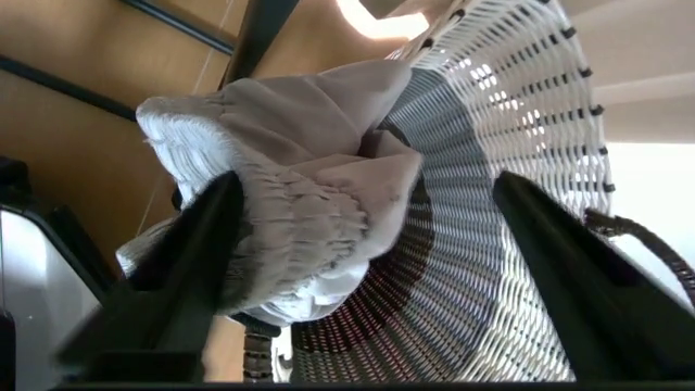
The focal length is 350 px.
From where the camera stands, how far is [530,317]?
0.432 metres

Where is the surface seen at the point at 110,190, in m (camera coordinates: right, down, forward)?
(-0.378, -0.006, 0.565)

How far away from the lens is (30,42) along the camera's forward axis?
18.85 inches

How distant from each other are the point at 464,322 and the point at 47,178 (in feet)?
2.169

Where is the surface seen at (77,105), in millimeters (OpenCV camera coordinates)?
(-399, -132, 522)

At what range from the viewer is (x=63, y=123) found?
0.517m

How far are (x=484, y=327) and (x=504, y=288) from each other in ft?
0.207

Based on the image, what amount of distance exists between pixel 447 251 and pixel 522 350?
18.2 cm

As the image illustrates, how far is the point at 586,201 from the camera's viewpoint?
351 millimetres

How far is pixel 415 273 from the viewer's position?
2.049 ft

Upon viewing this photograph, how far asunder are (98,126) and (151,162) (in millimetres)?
90

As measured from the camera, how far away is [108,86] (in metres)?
0.533

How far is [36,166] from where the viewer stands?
0.519 m

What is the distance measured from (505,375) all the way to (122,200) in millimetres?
622

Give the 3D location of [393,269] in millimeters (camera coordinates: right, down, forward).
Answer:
(91, 139, 651)

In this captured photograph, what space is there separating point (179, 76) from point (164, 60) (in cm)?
3.1

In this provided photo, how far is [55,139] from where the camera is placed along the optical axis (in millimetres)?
519

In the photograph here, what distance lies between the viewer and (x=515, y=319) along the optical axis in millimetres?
450

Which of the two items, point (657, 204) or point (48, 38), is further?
point (657, 204)
